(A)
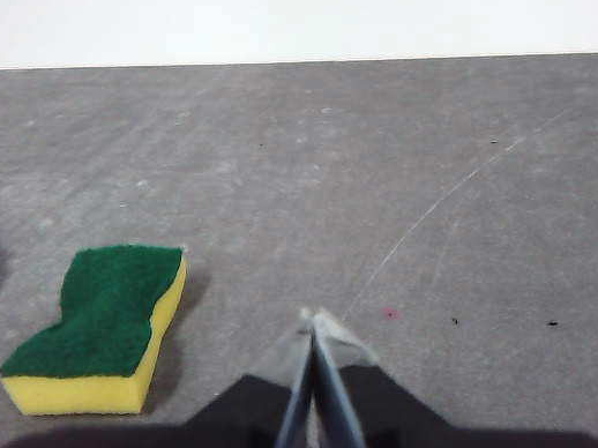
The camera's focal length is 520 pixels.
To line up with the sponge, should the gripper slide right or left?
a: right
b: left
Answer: b: left
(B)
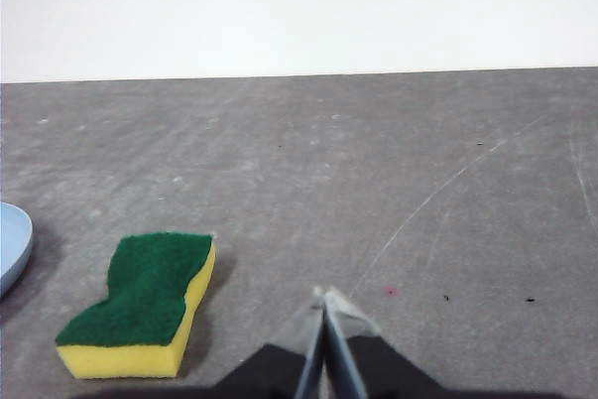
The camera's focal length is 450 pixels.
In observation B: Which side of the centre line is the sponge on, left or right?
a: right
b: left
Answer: b: left
